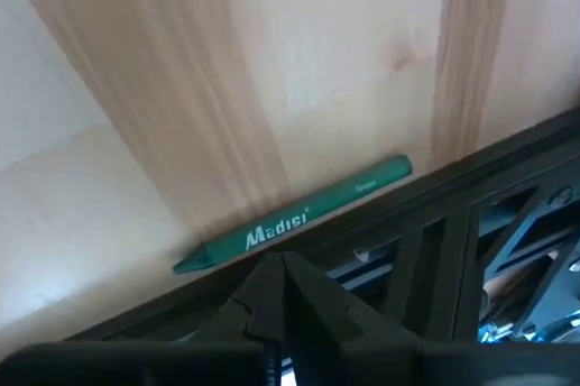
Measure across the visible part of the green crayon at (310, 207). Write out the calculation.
Real size: about 9.2 cm
Opposite edges: (174, 272), (409, 160)
Size in the image = sqrt((409 - 174)^2 + (272 - 160)^2) = 260 px
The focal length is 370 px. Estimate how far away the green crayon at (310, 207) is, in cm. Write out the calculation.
Distance = focal length * real size / size in the image = 370 * 9.2 / 260 = 13.1 cm
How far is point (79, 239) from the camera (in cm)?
11.1
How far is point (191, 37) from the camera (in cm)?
8.2
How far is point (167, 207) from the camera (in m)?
0.113
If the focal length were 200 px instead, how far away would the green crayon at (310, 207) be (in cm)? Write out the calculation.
Distance = focal length * real size / size in the image = 200 * 9.2 / 260 = 7.1 cm
